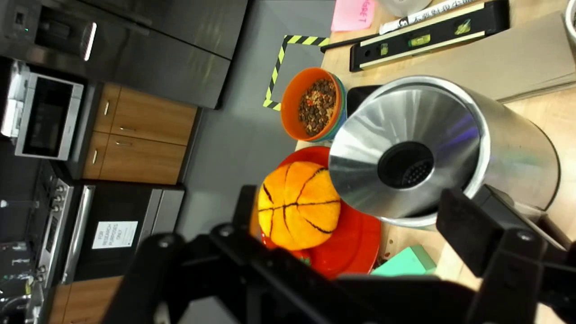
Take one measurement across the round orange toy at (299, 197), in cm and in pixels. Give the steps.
Real span ≈ 13.8 cm
Edges: (299, 161), (299, 249)
Span in the image = 249 - 161 = 88 px
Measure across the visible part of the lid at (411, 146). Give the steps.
Real span ≈ 10.5 cm
Edges: (358, 209), (454, 96)
Span in the image = √((454 - 358)² + (209 - 96)²) = 148 px
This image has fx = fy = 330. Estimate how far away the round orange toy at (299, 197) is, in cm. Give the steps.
Depth = focal length × real span / span in the image = 330 × 13.8 / 88 = 51.8 cm
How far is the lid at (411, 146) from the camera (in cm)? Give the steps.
Depth = focal length × real span / span in the image = 330 × 10.5 / 148 = 23.4 cm
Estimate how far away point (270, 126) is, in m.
2.125
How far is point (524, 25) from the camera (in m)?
0.385
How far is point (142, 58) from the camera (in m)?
2.099
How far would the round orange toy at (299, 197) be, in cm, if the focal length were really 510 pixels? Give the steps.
Depth = focal length × real span / span in the image = 510 × 13.8 / 88 = 80.0 cm
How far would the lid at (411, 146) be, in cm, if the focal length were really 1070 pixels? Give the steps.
Depth = focal length × real span / span in the image = 1070 × 10.5 / 148 = 75.9 cm
